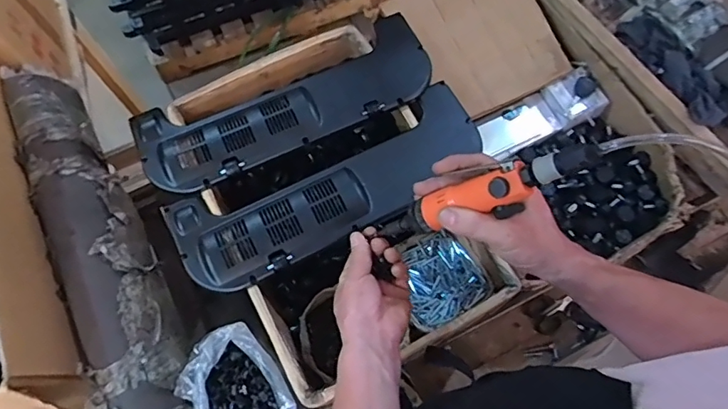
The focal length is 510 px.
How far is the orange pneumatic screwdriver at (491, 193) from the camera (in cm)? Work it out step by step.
Edge pixels: (380, 236), (602, 152)
Real span across the view ≈ 24.1 cm
Span in pixels = √((602 − 380)² + (236 − 152)²) = 237 px
Distance = focal length × real span / span in pixels = 510 × 24.1 / 237 = 51.9 cm
